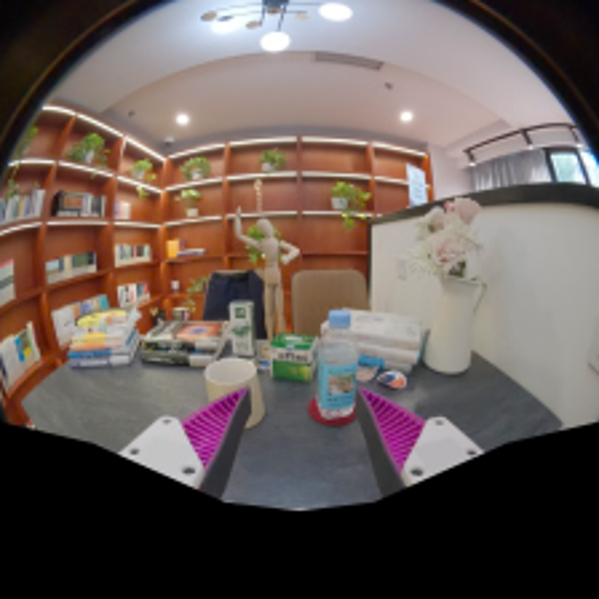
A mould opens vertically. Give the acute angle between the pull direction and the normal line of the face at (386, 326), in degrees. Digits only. 3
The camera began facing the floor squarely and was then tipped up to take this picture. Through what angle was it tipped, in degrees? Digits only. 76
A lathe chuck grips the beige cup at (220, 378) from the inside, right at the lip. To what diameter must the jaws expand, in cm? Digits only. 7
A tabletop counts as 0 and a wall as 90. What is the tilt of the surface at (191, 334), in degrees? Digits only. 2
